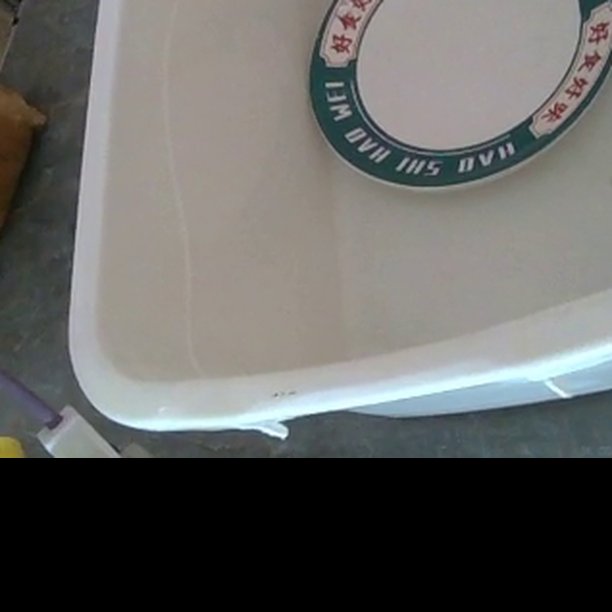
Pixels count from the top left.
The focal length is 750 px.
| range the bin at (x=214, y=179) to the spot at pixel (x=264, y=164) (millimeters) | 47 |
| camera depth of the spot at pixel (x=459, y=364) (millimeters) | 195 |
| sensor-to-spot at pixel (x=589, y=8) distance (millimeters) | 376 |
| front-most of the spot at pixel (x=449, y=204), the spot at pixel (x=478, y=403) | spot at pixel (x=478, y=403) |
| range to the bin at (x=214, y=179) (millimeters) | 348 |
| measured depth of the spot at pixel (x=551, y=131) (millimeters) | 361 |
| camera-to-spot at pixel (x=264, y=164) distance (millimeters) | 389 |
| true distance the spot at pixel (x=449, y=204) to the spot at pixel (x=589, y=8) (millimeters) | 123 |
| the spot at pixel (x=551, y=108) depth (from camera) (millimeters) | 371 |
